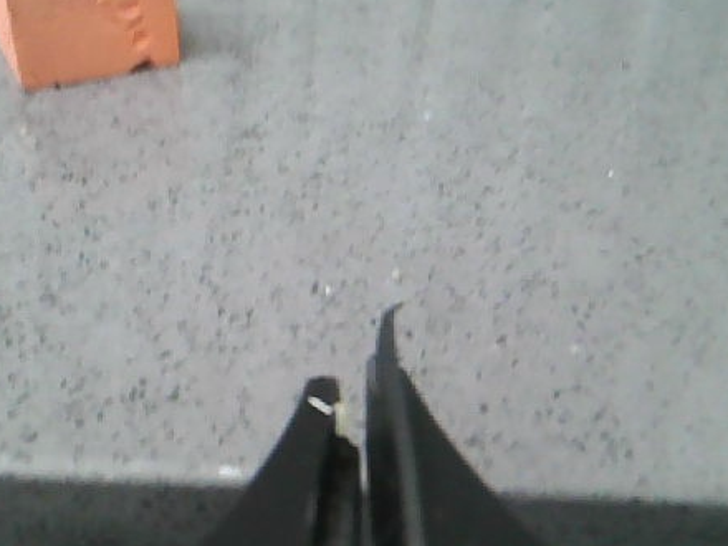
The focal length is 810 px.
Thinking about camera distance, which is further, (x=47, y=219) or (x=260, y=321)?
(x=47, y=219)

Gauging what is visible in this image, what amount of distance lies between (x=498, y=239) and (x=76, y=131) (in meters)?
0.15

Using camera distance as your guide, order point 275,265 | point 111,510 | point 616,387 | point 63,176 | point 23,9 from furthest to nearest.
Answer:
point 23,9
point 63,176
point 275,265
point 616,387
point 111,510

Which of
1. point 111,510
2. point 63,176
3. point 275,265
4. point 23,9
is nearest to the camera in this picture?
point 111,510

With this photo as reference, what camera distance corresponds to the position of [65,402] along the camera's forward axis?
187mm

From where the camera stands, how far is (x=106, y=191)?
10.02 inches

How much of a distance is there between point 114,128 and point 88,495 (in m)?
0.15

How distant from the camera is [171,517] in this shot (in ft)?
0.59

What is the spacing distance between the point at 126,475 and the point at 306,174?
12.4 centimetres

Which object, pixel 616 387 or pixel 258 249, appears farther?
pixel 258 249

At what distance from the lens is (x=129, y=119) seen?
29.1cm

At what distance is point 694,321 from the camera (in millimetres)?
219

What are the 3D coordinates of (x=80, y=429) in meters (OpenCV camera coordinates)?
(-0.062, 0.034, 0.182)

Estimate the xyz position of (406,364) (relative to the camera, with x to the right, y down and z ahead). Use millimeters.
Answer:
(10, 22, 202)

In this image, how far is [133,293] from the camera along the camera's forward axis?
8.55 inches

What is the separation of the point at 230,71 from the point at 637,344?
0.20 m

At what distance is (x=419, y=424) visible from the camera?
9.8 centimetres

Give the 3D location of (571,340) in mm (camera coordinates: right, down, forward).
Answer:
(53, 17, 211)

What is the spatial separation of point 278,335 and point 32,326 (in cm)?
6.2

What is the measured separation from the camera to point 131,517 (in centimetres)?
17.9

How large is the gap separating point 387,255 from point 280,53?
14.7 cm

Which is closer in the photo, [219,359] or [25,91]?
[219,359]

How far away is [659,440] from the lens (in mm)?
188
